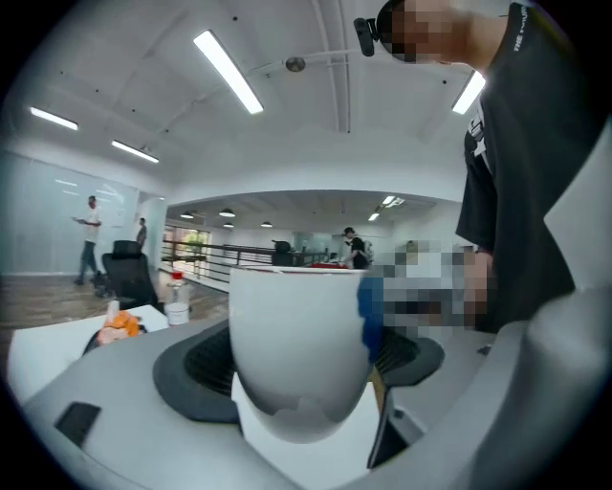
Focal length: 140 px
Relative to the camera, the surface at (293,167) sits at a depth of 9 feet.
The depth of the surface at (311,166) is 8 feet.
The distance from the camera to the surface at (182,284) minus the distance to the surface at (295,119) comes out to -7 feet.
